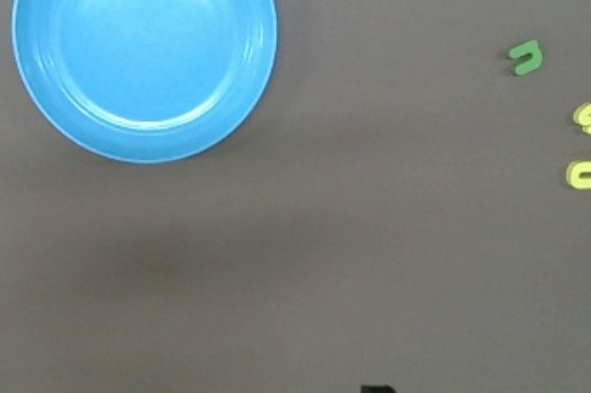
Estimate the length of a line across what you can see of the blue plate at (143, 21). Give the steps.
True span ≈ 19.5 cm
Opposite edges: (13, 29), (275, 29)
Apparent span = 275 - 13 = 262 px
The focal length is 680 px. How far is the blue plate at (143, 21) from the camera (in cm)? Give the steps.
Depth = focal length * true span / apparent span = 680 * 19.5 / 262 = 50.6 cm
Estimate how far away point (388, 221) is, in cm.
56.6
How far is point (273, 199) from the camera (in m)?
0.56
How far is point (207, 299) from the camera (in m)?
0.57
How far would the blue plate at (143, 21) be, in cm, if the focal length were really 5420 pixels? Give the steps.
Depth = focal length * true span / apparent span = 5420 * 19.5 / 262 = 403.4 cm
